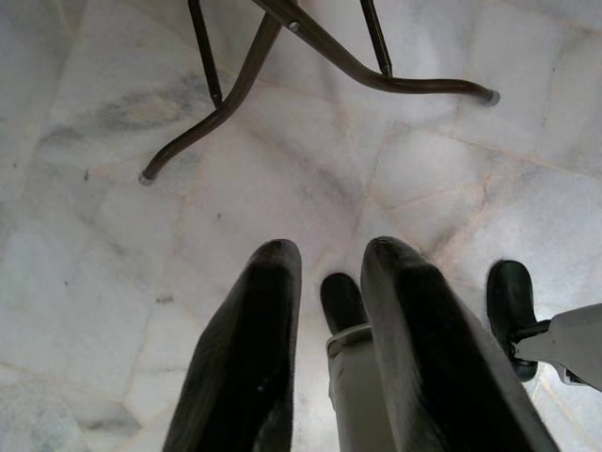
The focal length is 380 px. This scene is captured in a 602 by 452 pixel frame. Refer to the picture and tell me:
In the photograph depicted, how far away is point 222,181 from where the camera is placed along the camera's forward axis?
695mm

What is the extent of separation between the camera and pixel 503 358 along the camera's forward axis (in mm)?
67

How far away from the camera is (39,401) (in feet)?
2.287

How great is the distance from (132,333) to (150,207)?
0.754 ft

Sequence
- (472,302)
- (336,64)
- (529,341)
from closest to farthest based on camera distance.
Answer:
1. (336,64)
2. (529,341)
3. (472,302)

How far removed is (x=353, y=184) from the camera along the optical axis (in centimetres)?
67.2

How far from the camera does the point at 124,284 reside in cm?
69.8

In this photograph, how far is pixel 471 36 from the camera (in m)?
0.669

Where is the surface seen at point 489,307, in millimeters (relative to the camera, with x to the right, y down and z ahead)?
(308, 133, 629)

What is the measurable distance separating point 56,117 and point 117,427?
0.590 metres

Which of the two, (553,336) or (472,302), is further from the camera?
(472,302)

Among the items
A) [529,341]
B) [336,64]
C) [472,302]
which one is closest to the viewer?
[336,64]

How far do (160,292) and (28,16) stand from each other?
65.3cm

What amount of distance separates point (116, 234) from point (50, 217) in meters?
0.137

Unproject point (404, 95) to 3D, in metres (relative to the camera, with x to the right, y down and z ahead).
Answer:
(0.180, -0.230, 0.673)

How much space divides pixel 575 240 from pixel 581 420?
0.290 meters

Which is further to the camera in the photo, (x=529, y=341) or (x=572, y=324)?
(x=529, y=341)

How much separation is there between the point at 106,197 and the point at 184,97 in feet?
0.772

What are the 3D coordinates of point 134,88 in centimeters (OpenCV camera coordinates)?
(-31.7, -26.0, 72.5)

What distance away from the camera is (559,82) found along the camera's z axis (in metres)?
0.652

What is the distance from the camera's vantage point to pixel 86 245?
2.330 feet

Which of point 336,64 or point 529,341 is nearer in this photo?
point 336,64

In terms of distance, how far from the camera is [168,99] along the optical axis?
2.345ft
